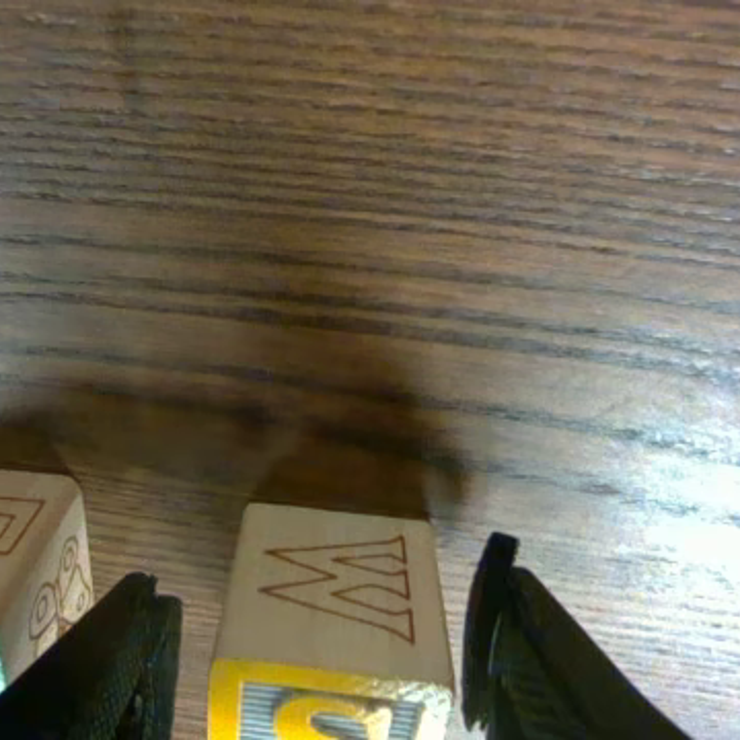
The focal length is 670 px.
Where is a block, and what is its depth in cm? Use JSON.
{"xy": [334, 669], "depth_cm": 8.0}
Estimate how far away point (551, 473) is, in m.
0.100
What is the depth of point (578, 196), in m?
0.082
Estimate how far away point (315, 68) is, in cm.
7.8
